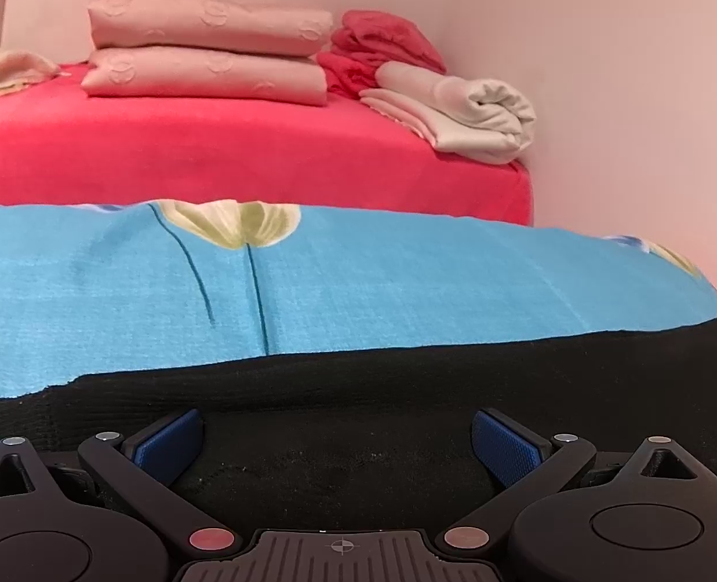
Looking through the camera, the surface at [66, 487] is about 7.4 cm away.
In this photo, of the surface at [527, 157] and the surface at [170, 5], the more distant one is the surface at [527, 157].
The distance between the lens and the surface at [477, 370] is 16.5 cm.
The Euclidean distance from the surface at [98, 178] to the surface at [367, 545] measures 70.6 cm.
